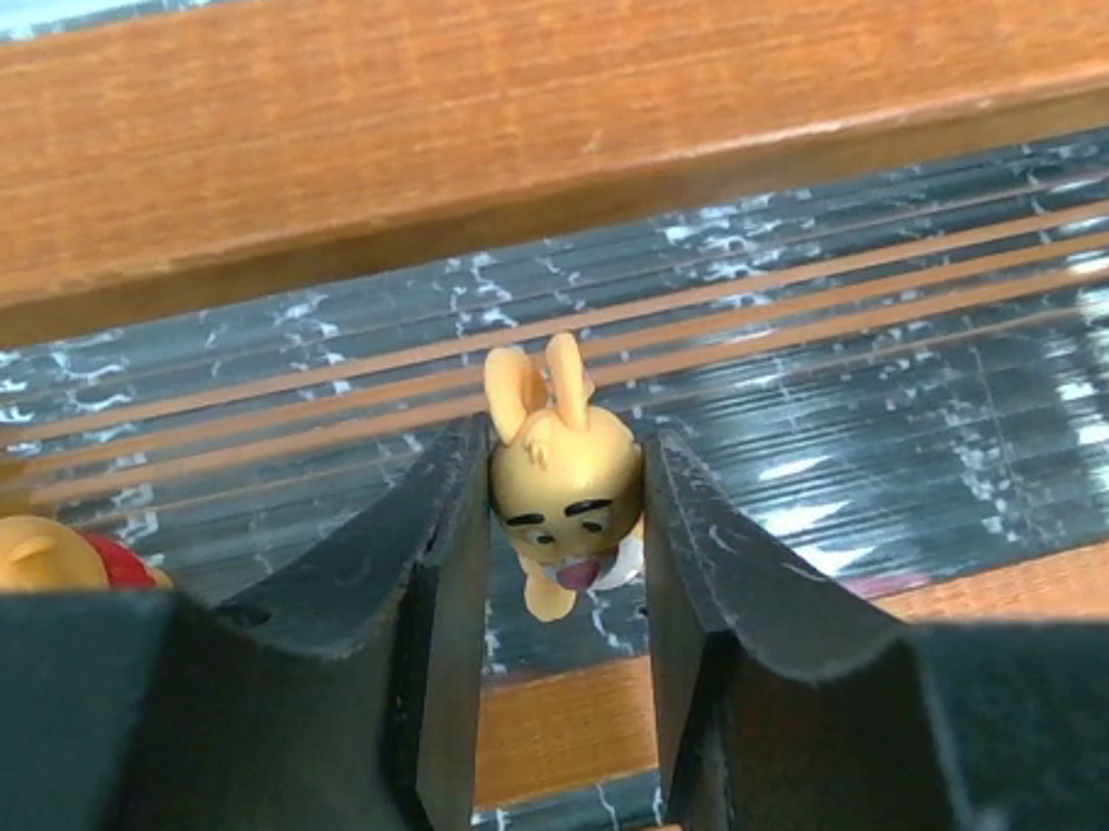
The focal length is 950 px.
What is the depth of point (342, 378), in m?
0.367
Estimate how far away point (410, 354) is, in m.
0.370
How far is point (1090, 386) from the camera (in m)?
0.361
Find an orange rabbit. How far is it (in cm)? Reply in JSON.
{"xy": [569, 459], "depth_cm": 13.1}
